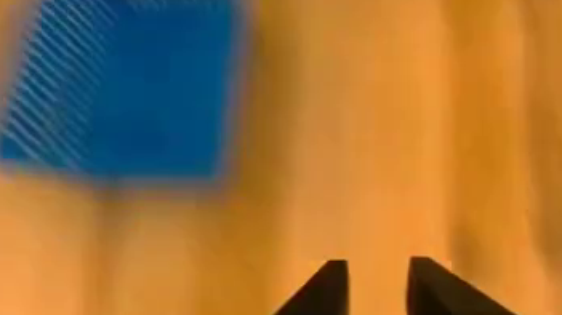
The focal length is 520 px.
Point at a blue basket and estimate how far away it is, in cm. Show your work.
Pixel: (116, 112)
Edges: (27, 36), (237, 59)
Span in the image = √((237 - 27)² + (59 - 36)²) = 211 px
True span ≈ 12.6 cm
Depth = focal length · true span / span in the image = 520 · 12.6 / 211 = 31.1 cm
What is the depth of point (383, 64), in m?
0.28
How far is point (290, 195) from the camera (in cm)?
26.2
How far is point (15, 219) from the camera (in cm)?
27.1
